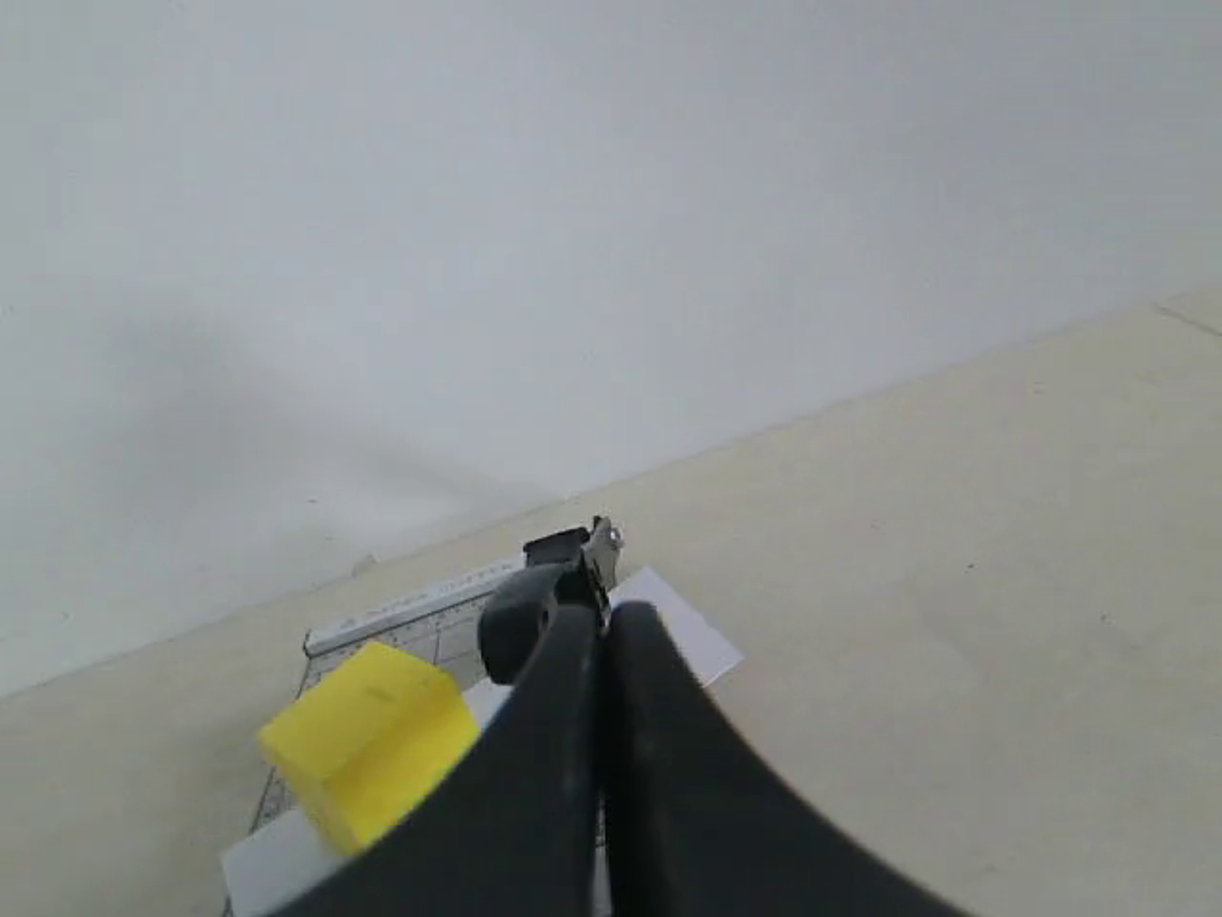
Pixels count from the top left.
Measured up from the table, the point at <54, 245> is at 29 centimeters.
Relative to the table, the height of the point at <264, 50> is 34 centimeters.
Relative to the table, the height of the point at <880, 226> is 12 centimeters.
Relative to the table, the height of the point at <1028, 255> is 6 centimeters.
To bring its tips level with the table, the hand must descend 23 centimeters.
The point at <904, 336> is 4 centimeters above the table.
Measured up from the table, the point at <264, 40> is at 35 centimeters.
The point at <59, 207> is 31 centimeters above the table.
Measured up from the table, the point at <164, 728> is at 0 centimeters.
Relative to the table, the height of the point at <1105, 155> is 11 centimeters.
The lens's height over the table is 30 centimeters.
